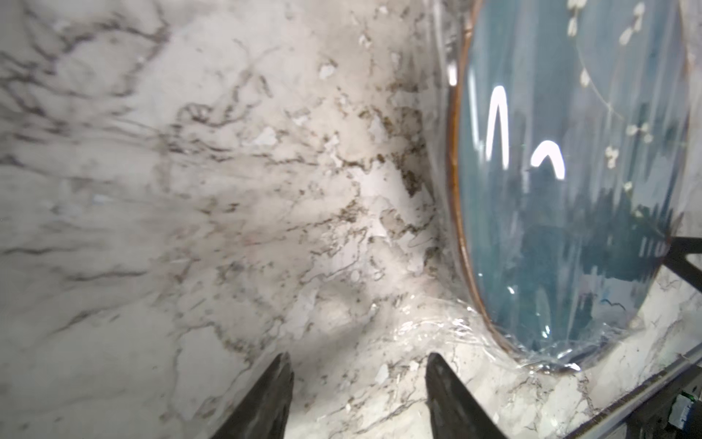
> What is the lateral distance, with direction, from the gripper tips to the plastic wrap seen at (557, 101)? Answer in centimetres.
right by 9.6 cm
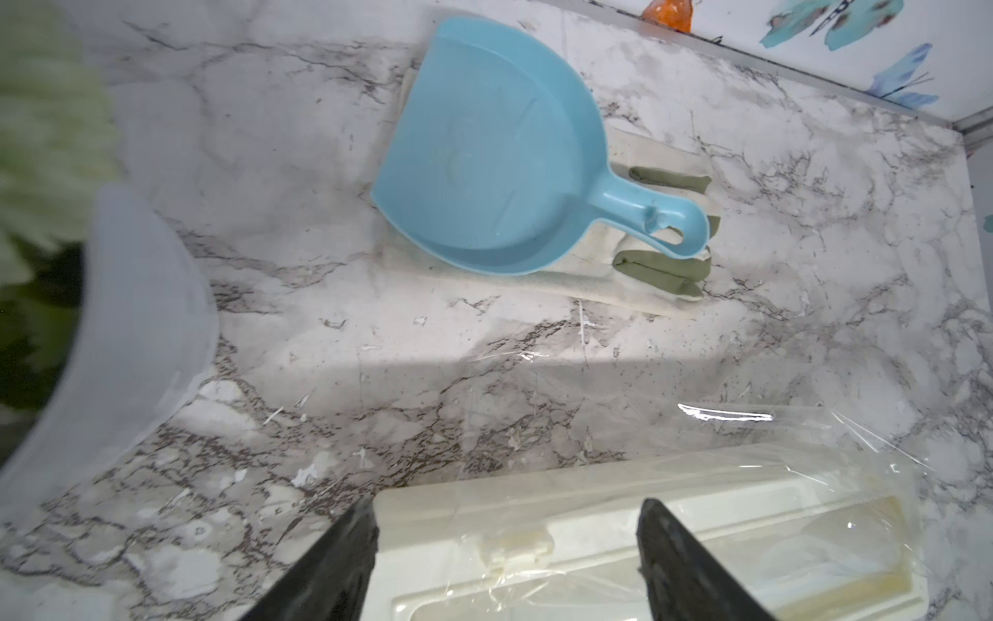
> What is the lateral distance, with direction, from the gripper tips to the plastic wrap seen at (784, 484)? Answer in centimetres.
right by 16.3 cm
